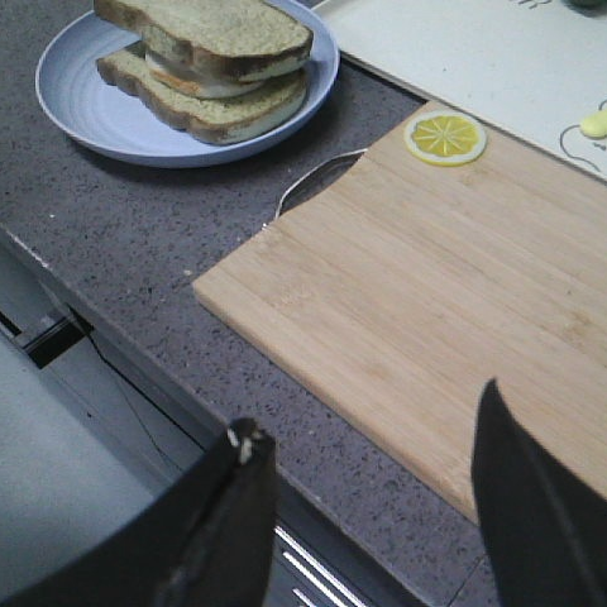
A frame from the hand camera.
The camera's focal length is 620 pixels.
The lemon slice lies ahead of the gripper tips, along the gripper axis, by 14 in.
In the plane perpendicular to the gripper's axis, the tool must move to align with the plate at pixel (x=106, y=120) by 8 in to the left and 1 in up.
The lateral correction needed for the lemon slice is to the right.
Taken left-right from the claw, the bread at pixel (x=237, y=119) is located 4 in to the left.
